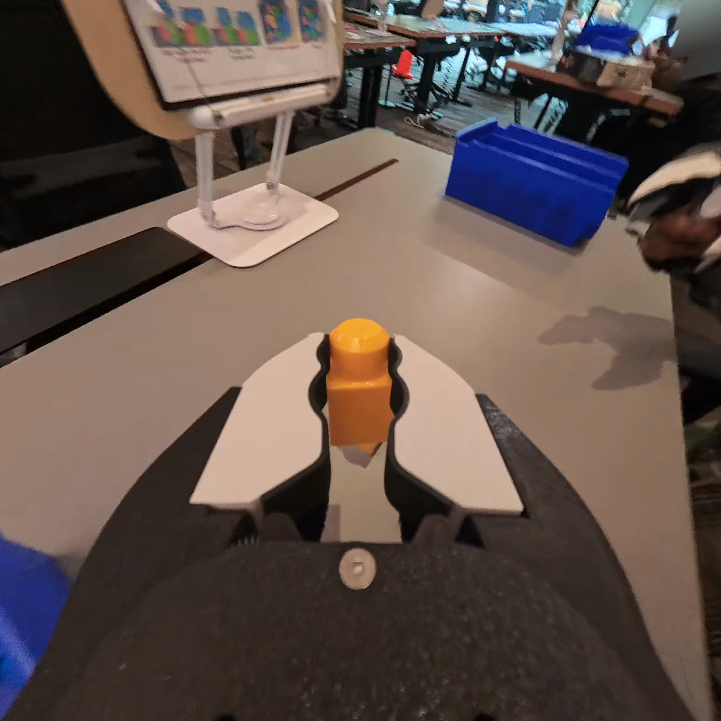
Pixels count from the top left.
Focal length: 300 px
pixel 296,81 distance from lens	367 mm
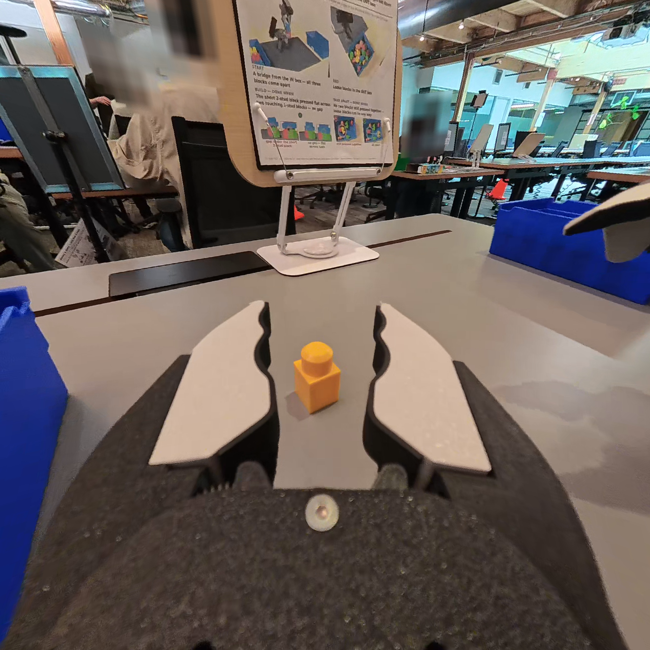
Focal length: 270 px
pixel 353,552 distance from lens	45 mm
